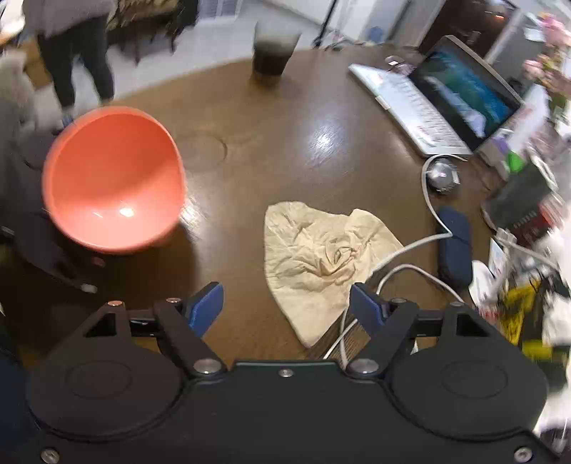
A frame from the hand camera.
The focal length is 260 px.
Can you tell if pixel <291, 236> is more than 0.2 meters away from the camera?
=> Yes
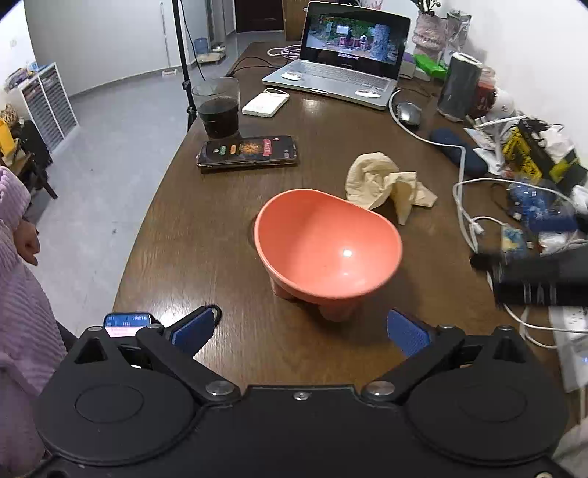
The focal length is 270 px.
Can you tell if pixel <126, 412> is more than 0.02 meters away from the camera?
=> Yes
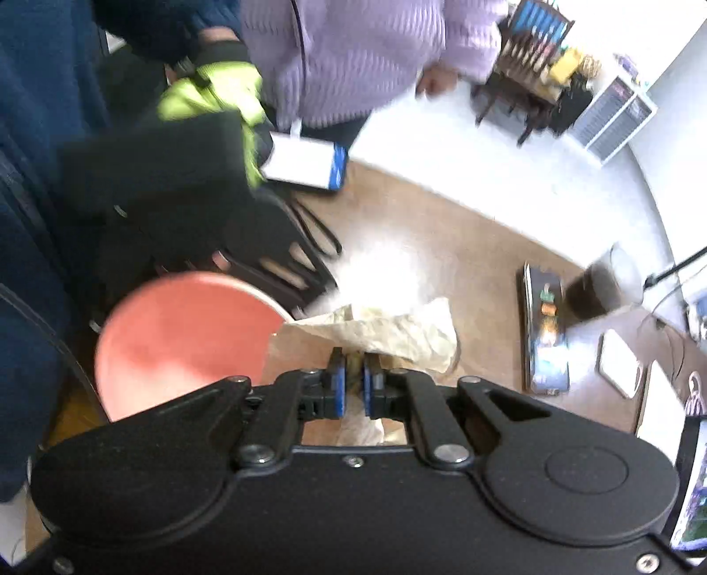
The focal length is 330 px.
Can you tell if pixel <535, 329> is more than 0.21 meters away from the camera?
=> Yes
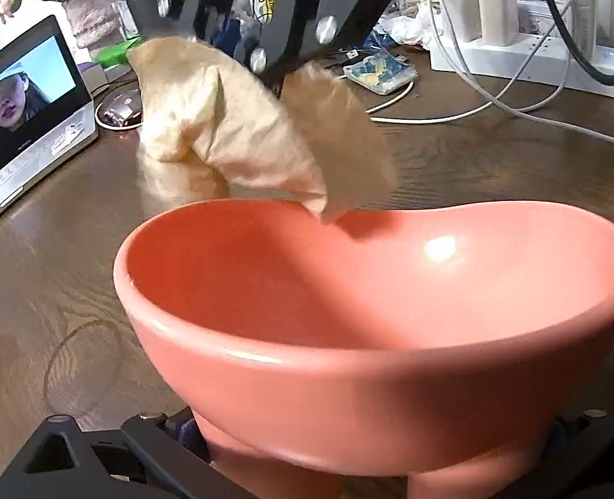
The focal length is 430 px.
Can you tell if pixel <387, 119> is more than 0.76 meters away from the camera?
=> No
